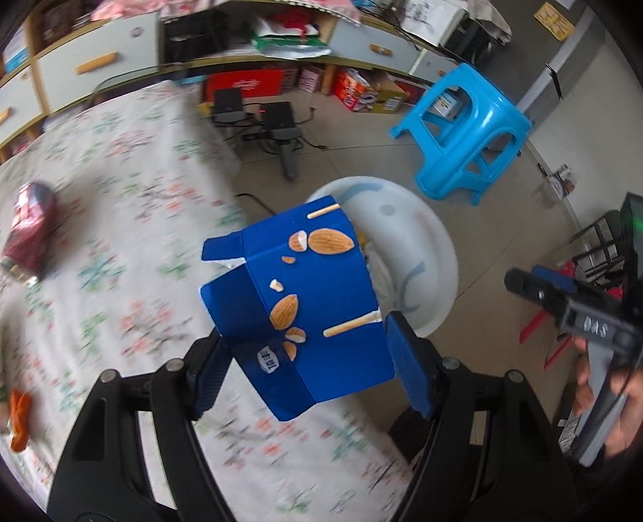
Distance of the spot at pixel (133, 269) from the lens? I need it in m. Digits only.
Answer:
0.151
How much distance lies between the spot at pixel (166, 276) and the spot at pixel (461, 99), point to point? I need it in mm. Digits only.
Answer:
1755
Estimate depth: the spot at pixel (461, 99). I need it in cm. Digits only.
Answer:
114.1
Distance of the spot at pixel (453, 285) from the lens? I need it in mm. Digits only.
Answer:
236
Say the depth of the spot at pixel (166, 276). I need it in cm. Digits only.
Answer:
15.8
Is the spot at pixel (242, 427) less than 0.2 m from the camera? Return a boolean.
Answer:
true
